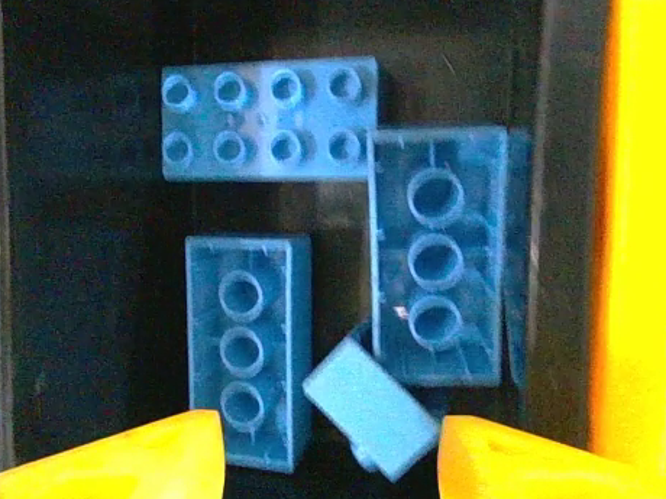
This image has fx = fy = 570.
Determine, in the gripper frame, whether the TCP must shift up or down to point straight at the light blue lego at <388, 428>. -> Down.
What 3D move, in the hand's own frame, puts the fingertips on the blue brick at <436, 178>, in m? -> Right by 0.02 m, up by 0.02 m and forward by 0.06 m.
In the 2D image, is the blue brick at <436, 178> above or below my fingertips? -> Above.
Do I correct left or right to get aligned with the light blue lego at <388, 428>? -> Right.
